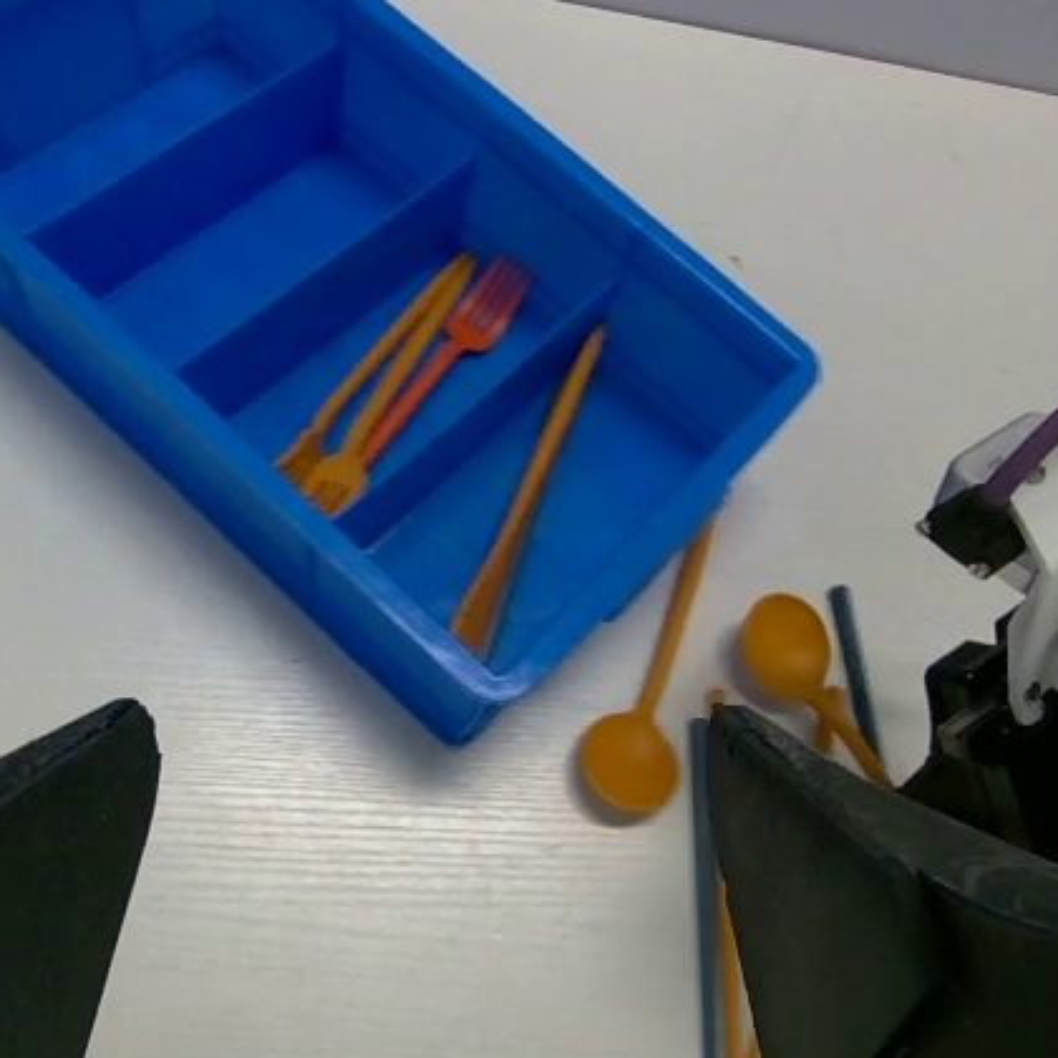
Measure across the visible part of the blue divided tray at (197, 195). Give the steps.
Physical span ~ 20.4 cm
Edge pixels: (124, 436), (469, 72)
Span in the image = sqrt((469 - 124)**2 + (436 - 72)**2) = 502 px
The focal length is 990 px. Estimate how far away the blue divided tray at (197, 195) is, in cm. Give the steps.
Distance from the camera = focal length * physical span / span in the image = 990 * 20.4 / 502 = 40.2 cm
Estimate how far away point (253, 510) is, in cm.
35.9
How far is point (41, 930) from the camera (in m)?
0.110
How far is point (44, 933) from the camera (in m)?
0.111
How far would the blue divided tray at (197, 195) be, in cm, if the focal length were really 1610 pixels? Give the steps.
Distance from the camera = focal length * physical span / span in the image = 1610 * 20.4 / 502 = 65.4 cm
